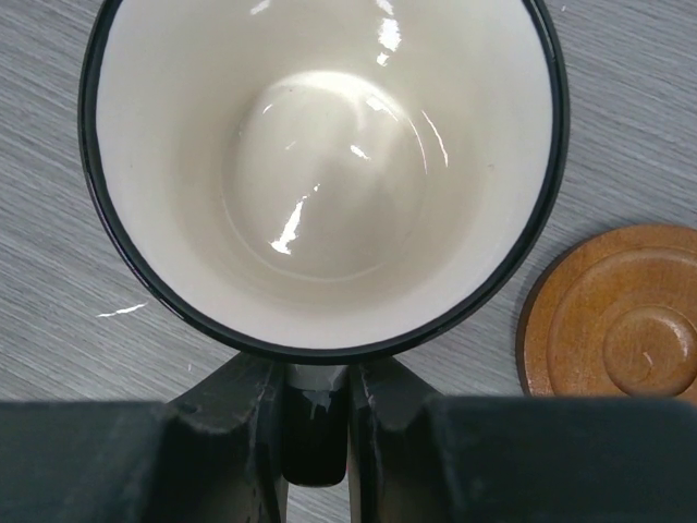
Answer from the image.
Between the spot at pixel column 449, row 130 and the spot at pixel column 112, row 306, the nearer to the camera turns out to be the spot at pixel column 449, row 130.
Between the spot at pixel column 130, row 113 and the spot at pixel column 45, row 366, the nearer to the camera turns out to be the spot at pixel column 130, row 113.
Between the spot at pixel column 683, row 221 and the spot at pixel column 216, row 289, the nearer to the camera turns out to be the spot at pixel column 216, row 289.
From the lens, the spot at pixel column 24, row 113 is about 8.8 inches away.
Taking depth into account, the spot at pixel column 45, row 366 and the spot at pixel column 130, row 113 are 7.1 inches apart.
